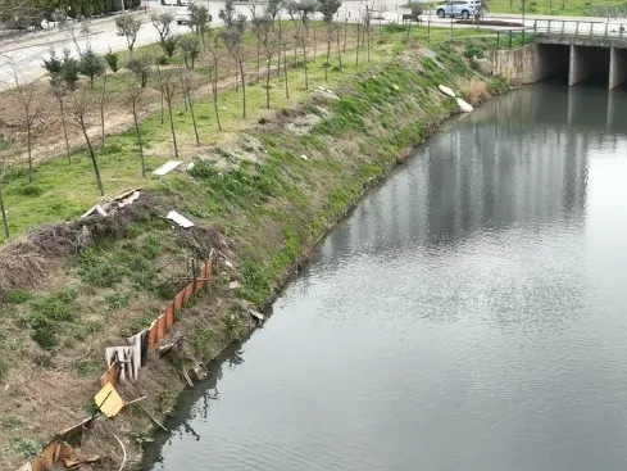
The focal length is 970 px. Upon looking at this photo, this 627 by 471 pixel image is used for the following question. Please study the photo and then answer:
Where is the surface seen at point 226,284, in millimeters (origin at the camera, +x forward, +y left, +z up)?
(25220, 2201, -1248)

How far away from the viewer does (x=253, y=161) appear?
105 ft

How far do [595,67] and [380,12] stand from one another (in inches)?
596

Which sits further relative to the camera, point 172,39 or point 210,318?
point 172,39

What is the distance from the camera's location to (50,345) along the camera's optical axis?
1997cm

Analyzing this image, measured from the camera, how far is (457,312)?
82.0 ft

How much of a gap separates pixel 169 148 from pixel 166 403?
1259cm

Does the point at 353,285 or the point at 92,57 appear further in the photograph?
the point at 92,57

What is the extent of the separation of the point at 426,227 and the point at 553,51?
109ft

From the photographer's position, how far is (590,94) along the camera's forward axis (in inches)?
2237

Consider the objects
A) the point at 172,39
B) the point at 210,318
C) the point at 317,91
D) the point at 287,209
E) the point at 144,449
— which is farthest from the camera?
the point at 172,39

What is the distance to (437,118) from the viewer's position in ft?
156

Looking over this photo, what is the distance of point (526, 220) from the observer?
33.1 metres

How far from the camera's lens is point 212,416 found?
20766mm

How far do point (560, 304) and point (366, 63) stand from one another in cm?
2535

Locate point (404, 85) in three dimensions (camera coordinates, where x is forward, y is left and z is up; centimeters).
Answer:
(4718, -443, 728)

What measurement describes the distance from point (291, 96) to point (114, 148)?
1033cm

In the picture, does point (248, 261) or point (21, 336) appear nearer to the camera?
point (21, 336)

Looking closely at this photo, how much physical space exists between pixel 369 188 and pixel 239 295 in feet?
40.9

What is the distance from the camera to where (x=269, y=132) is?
3469 centimetres

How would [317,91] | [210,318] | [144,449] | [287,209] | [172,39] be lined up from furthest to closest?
[172,39]
[317,91]
[287,209]
[210,318]
[144,449]

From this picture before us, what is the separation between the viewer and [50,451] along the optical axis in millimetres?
17115

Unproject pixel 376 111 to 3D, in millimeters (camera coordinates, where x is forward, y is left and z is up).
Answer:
(42170, -2735, 5381)
